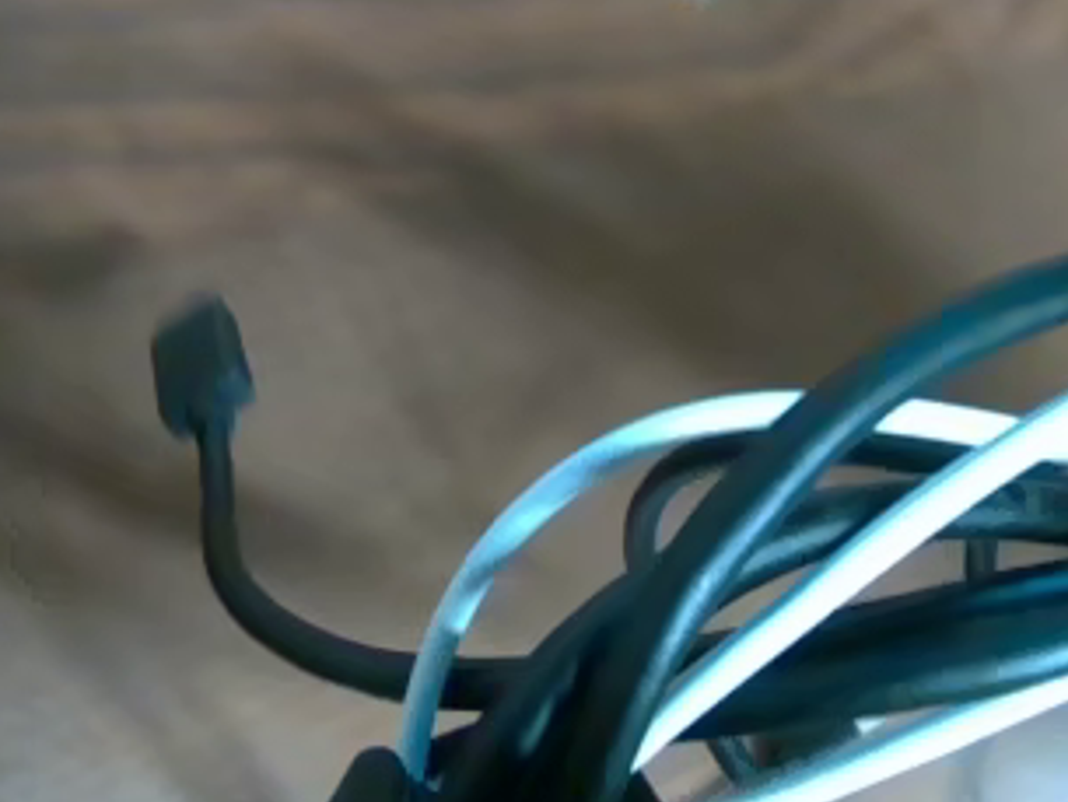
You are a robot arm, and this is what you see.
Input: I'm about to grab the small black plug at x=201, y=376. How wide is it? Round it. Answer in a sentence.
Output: That'd be about 2 cm.
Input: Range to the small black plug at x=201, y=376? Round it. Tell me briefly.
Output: Roughly 23 cm from the viewpoint.
